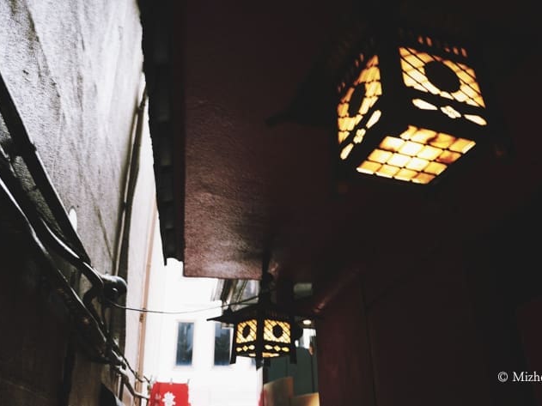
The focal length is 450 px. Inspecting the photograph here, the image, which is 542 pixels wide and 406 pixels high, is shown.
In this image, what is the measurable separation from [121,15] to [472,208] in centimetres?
683

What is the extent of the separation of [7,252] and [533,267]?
4.81m

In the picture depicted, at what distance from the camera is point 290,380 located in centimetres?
1565

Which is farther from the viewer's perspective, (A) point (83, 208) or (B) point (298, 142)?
(A) point (83, 208)

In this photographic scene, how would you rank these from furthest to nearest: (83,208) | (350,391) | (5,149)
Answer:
(350,391)
(83,208)
(5,149)

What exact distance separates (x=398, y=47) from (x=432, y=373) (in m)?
4.48

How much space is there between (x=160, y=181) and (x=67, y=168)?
7.09ft

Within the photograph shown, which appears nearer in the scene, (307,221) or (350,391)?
(307,221)

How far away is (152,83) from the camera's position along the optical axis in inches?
191

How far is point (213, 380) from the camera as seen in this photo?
95.8 feet

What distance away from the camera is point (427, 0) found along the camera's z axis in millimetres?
2793

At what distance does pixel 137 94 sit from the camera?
10599mm

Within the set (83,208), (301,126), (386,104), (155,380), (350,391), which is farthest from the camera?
(155,380)

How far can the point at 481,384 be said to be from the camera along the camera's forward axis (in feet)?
15.1

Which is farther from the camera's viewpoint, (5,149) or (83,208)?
(83,208)

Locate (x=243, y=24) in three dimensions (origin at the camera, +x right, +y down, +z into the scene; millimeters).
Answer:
(-214, -1417, 3616)

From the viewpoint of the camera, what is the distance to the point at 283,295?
9.77 meters

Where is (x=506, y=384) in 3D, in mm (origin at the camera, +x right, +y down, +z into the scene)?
(2403, 1852, 4479)

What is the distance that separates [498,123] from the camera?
2.67 metres

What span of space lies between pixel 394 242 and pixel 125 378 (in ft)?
20.8

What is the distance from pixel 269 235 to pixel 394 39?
5150 mm

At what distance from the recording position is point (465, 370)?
4.94 meters

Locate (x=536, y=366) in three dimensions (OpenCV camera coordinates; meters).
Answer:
(2.55, 1.57, 4.20)
